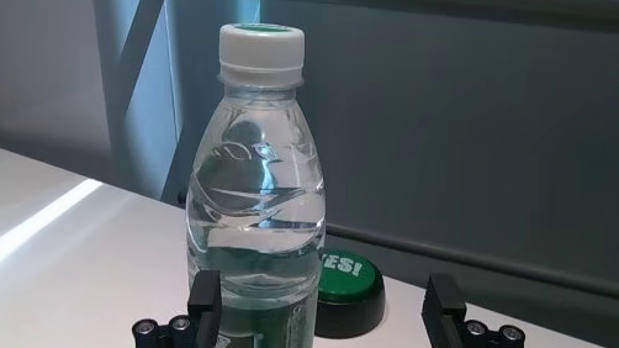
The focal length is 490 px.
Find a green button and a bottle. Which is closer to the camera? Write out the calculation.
Green button: pixel (347, 273), depth ~ 37.6 cm
Bottle: pixel (254, 209), depth ~ 18.4 cm
Depths: 18.4 < 37.6
Closer: bottle
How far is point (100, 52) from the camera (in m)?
0.572
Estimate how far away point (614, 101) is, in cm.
74.6
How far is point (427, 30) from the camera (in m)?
0.795
